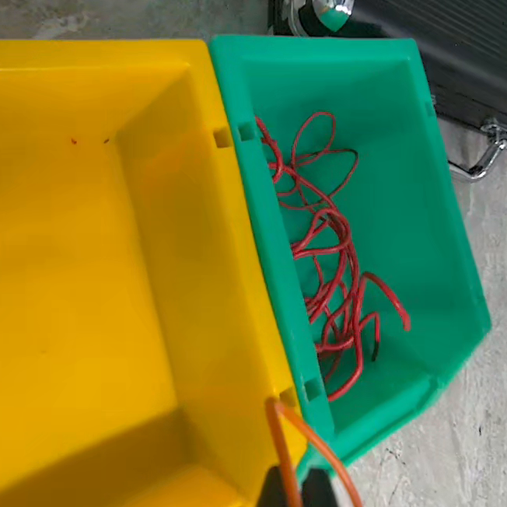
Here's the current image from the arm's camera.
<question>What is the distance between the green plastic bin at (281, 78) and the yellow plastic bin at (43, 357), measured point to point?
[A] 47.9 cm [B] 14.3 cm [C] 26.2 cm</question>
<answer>[B]</answer>
